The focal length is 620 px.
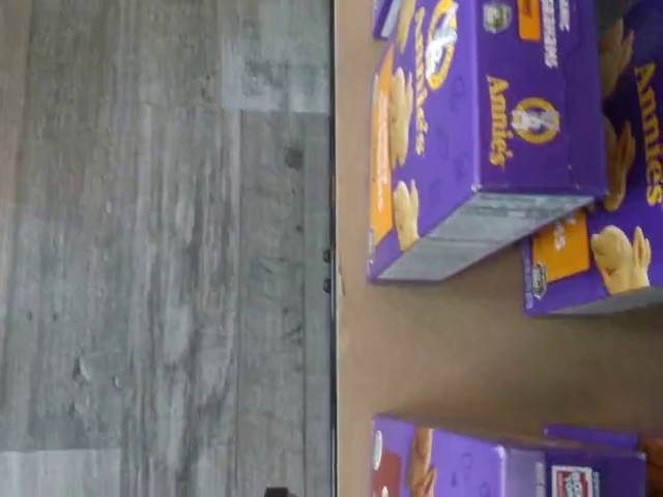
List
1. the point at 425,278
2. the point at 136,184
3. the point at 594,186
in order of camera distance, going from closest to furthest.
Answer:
1. the point at 594,186
2. the point at 425,278
3. the point at 136,184

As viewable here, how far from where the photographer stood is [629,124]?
0.295 meters

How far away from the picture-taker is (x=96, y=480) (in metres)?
0.415

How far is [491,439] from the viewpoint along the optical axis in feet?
0.682

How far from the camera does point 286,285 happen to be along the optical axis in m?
0.459

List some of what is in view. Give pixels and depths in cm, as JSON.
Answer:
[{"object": "tan board", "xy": [435, 351], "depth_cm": 39.1}]

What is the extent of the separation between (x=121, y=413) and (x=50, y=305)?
0.089 m

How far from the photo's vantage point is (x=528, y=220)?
0.786 feet

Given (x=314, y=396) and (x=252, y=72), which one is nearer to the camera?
(x=314, y=396)

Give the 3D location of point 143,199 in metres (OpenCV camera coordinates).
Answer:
(-0.144, -0.044, 0.457)

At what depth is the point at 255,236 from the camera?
46.3 cm

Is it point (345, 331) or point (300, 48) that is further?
point (300, 48)

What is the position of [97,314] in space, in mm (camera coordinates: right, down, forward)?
(-168, 38, 436)

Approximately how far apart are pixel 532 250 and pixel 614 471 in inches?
8.65

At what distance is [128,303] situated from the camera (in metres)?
0.441

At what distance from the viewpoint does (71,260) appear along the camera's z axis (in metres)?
0.441

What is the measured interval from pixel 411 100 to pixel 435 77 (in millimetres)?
35

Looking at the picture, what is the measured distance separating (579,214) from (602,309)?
2.44 inches
